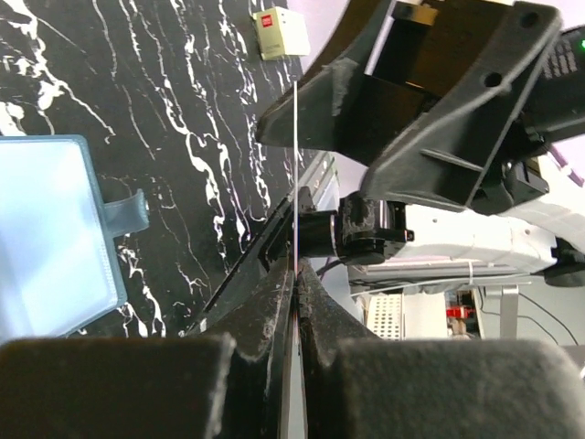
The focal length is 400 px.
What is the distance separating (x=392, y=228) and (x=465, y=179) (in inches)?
10.27

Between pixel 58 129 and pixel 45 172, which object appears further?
pixel 58 129

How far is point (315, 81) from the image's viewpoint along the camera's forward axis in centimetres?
19.4

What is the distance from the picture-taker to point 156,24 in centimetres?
31.1

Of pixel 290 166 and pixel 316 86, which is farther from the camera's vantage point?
pixel 290 166

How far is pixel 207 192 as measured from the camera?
35.5cm

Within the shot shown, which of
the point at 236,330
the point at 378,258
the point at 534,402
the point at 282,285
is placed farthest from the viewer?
the point at 378,258

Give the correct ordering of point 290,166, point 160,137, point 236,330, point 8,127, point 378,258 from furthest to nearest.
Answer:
point 290,166, point 378,258, point 160,137, point 8,127, point 236,330

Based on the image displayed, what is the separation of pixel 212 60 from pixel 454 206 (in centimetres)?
28.8

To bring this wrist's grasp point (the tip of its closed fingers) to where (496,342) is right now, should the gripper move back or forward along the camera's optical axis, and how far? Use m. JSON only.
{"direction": "back", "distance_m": 0.116}

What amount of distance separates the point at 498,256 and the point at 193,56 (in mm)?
414

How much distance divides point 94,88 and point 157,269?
0.127m

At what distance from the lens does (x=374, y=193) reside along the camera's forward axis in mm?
158

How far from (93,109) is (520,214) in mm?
378

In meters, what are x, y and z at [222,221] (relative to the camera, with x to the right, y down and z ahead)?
(-0.066, 0.002, 0.376)

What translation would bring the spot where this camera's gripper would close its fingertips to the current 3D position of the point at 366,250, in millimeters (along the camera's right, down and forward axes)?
(86, 16, 307)

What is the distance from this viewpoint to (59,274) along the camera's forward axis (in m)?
0.201

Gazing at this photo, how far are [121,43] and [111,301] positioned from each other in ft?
0.571

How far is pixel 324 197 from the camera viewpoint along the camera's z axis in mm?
701

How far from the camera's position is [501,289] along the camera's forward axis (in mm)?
788

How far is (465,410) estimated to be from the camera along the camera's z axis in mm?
30

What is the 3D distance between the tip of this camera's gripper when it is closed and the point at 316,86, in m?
0.097

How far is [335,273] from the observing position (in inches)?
29.23

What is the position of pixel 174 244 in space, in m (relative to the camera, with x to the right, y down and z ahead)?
(-0.091, 0.019, 0.306)

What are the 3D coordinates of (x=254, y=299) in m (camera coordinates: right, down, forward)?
(-0.010, 0.021, 0.105)

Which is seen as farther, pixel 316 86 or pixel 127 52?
pixel 127 52

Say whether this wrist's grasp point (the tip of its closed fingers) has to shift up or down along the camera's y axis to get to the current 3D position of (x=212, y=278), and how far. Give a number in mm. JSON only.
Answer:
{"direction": "down", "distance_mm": 33}
